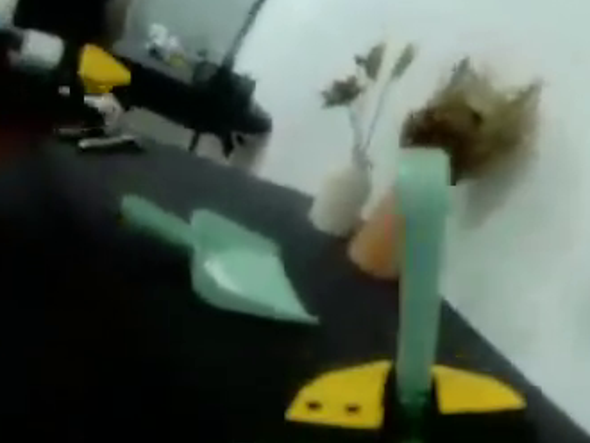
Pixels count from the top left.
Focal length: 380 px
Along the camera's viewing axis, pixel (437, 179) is 2.9 inches out.
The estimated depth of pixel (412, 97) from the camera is 29.1 inches.
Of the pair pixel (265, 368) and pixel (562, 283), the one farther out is pixel (562, 283).
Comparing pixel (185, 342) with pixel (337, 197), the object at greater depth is pixel (337, 197).
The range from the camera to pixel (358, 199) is 23.5 inches.
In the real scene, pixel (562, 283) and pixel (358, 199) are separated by 13.2 inches, point to point.
